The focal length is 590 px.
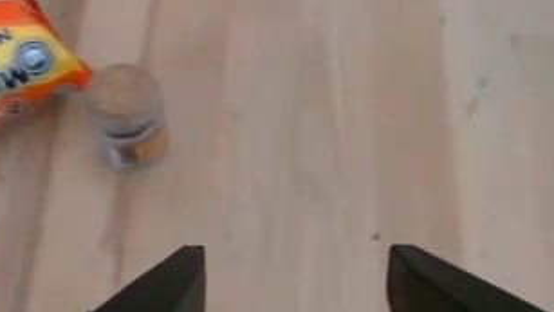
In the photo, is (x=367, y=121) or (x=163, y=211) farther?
(x=367, y=121)

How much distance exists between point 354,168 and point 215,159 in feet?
0.27

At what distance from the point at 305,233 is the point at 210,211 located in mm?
55

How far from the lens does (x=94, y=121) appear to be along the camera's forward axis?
29.4cm

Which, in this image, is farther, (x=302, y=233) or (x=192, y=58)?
(x=192, y=58)

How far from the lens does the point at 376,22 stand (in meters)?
0.39

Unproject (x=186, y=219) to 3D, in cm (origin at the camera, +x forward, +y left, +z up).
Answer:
(32.2, 5.1, -3.5)

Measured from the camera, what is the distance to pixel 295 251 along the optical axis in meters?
0.32

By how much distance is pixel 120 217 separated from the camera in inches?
12.55

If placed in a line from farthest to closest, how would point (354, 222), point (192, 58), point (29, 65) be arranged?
point (192, 58)
point (354, 222)
point (29, 65)

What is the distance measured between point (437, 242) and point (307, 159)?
0.09 m

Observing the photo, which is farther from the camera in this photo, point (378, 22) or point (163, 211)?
point (378, 22)

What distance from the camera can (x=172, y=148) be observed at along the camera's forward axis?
340mm

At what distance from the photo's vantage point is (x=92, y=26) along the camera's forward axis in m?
0.37

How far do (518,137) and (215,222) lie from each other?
19.1 cm

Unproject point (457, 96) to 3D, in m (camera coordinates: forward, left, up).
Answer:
(0.372, -0.111, 0.037)

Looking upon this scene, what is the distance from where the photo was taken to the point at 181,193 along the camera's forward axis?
0.33 metres

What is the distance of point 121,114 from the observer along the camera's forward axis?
0.928ft

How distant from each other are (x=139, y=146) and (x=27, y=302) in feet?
0.33

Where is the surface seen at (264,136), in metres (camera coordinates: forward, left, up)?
(0.348, 0.008, 0.012)

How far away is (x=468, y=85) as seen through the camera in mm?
376

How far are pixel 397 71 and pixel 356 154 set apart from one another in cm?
6.6

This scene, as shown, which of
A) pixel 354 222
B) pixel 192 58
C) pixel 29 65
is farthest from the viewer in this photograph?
pixel 192 58
